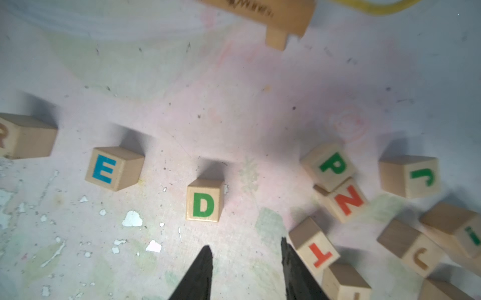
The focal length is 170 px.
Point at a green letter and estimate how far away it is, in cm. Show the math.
Pixel: (199, 196)
Endpoints: (193, 204), (214, 206)
Apparent size = √((214 - 193)² + (206 - 204)²) = 21 px
Actual size ≈ 1.8 cm
Distance from the camera = focal length × actual size / apparent size = 170 × 1.8 / 21 = 14.6 cm
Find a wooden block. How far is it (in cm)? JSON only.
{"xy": [116, 165], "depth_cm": 14.8}
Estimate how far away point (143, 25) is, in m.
0.165
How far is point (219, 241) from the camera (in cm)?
18.1
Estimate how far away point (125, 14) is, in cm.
16.4
